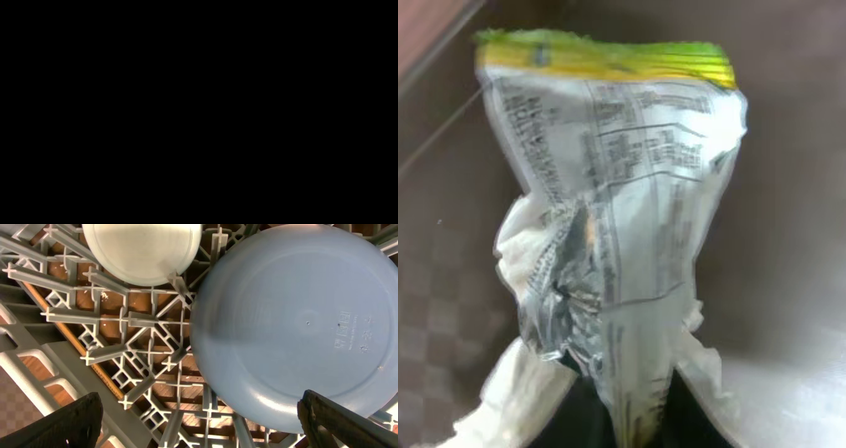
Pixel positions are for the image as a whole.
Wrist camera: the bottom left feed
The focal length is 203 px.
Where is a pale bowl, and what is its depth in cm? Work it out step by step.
Location: (142, 252)
Edges: (94, 254), (195, 254)
Apparent size = 195 - 94 = 101 px
True size ≈ 8.9 cm
Depth = focal length × true size / apparent size = 203 × 8.9 / 101 = 17.9 cm
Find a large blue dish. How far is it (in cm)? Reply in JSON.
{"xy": [298, 323], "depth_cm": 15.6}
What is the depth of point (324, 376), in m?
0.154
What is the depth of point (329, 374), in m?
0.154
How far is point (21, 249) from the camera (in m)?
0.222
